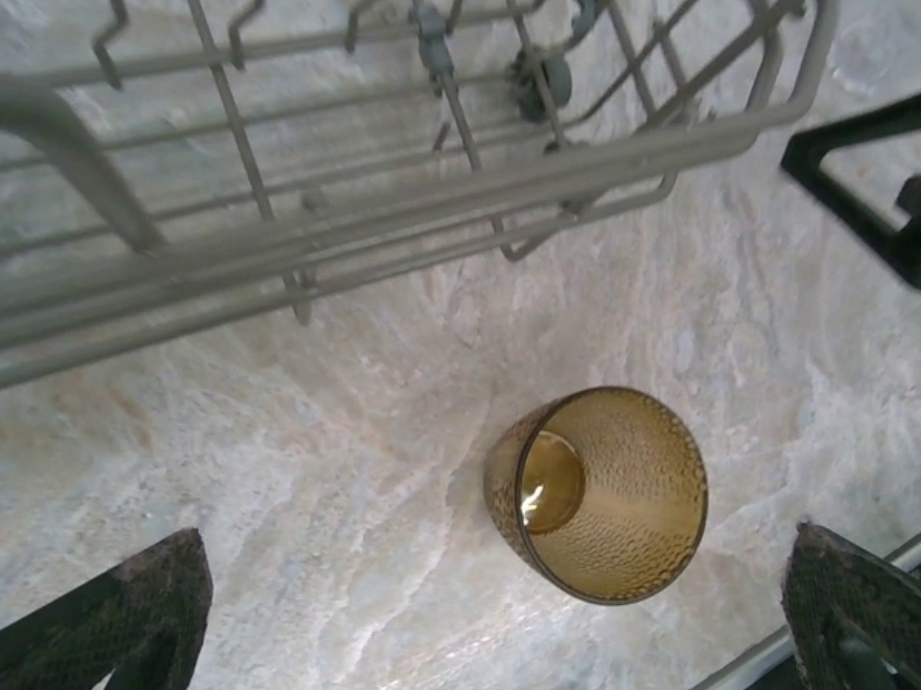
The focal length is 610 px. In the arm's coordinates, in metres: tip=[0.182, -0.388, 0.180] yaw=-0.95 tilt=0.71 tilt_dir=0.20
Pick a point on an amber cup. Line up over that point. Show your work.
Amber cup: pixel (596, 485)
Where the gripper would land: (361, 494)
Offset right in the picture ~ 0.104 m
Offset up in the picture ~ 0.002 m
Picture right, in the arm's axes = (cos(yaw), sin(yaw)) = (cos(-0.95), sin(-0.95)) = (0.582, -0.813)
Picture up, in the arm's axes = (-sin(yaw), cos(yaw)) = (0.813, 0.582)
Move = offset right * picture right + offset up * picture up = 0.104 * (0.582, -0.813) + 0.002 * (0.813, 0.582) = (0.062, -0.083) m
Goal = tip + move = (0.182, -0.388) + (0.062, -0.083) = (0.244, -0.471) m
Length of the move = sqrt(0.062**2 + (-0.083)**2) = 0.104 m
Lined up before moving (within 0.02 m)? 0.104 >= 0.02, so no
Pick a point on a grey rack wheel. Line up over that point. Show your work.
Grey rack wheel: pixel (556, 70)
Where the gripper would land: (361, 494)
Offset right in the picture ~ 0.077 m
Offset up in the picture ~ 0.191 m
Picture right, in the arm's axes = (cos(yaw), sin(yaw)) = (cos(-0.95), sin(-0.95)) = (0.582, -0.813)
Picture up, in the arm's axes = (-sin(yaw), cos(yaw)) = (0.813, 0.582)
Move = offset right * picture right + offset up * picture up = 0.077 * (0.582, -0.813) + 0.191 * (0.813, 0.582) = (0.200, 0.049) m
Goal = tip + move = (0.182, -0.388) + (0.200, 0.049) = (0.382, -0.339) m
Length of the move = sqrt(0.200**2 + 0.049**2) = 0.206 m
Lined up before moving (within 0.02 m)? 0.206 >= 0.02, so no
